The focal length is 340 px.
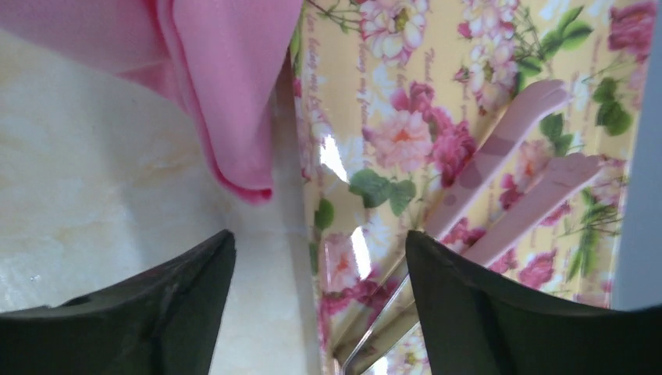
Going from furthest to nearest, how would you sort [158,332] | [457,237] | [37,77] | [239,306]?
[457,237] → [239,306] → [37,77] → [158,332]

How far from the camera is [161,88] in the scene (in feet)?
0.400

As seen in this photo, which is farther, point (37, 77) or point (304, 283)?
point (304, 283)

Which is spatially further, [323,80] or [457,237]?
[457,237]

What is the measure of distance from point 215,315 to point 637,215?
312 millimetres

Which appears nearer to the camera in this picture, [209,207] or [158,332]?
[158,332]

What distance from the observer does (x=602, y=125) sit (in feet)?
0.706

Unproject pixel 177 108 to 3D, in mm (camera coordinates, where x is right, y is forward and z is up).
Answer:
(-61, 134, 32)

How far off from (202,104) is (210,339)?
7.9cm

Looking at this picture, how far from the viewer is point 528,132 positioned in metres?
0.161

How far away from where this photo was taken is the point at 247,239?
156mm

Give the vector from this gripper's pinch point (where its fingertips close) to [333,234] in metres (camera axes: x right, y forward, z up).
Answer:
(0.005, 0.018, -0.002)

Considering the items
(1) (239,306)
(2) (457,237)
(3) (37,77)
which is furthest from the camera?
(2) (457,237)

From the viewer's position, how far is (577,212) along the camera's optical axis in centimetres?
22.6

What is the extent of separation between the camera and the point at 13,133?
0.119 metres

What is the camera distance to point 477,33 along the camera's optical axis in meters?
0.169

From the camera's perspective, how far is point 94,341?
58 millimetres

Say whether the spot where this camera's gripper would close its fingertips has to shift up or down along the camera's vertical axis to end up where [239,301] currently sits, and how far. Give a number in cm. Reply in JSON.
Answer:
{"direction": "down", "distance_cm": 3.3}

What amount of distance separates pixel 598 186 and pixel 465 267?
18.9 cm

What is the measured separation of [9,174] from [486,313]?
6.36 inches

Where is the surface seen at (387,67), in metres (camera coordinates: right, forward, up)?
(0.026, 0.156, 0.057)

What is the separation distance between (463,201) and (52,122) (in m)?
0.175

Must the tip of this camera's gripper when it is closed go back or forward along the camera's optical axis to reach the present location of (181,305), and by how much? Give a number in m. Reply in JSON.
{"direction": "back", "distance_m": 0.057}

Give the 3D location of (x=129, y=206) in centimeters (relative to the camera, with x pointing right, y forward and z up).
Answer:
(-8.2, 13.6, -0.7)

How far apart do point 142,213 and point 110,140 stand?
3.1cm

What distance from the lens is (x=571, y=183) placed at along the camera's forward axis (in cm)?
18.4

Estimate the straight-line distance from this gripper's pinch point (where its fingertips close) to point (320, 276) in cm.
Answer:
2.6
